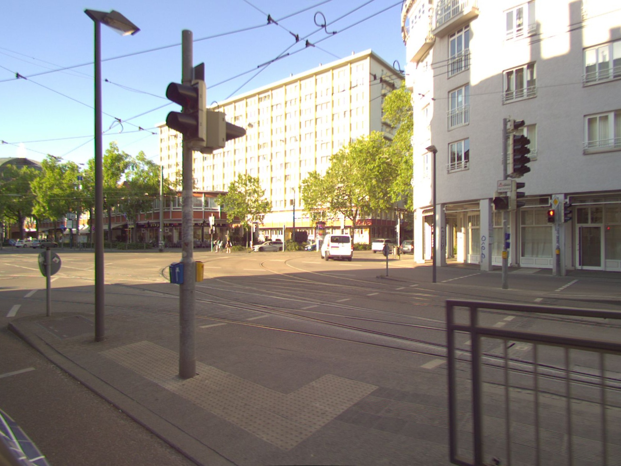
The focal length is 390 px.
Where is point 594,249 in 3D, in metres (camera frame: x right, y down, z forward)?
(13.36, 0.77, 18.13)

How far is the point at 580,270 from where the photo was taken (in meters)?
18.5

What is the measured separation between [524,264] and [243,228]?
126 feet

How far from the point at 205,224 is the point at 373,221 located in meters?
27.5

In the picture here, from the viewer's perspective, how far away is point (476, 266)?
75.8 ft

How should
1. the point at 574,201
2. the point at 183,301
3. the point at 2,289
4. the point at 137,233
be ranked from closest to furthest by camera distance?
1. the point at 183,301
2. the point at 2,289
3. the point at 574,201
4. the point at 137,233

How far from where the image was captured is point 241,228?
52.1m

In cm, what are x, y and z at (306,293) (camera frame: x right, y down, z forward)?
(-12, 204, 1343)

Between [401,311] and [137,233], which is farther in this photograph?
[137,233]

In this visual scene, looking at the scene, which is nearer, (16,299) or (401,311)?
(401,311)

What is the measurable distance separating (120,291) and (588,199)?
18.5 m

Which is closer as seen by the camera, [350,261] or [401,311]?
[401,311]

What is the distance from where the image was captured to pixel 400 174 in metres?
41.8

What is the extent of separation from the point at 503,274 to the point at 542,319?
13783 mm

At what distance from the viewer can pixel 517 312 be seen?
367 inches

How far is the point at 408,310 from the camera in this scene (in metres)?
9.66

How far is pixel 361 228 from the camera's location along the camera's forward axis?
6698cm

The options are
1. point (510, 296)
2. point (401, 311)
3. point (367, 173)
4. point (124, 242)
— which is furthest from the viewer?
point (124, 242)

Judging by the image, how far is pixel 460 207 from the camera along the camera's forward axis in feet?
65.4

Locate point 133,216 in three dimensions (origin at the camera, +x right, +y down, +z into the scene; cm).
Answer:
(-2389, -215, 5245)

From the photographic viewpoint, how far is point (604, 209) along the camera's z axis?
58.7ft

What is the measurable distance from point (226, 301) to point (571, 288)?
14262 millimetres

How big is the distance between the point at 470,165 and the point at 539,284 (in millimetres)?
6364
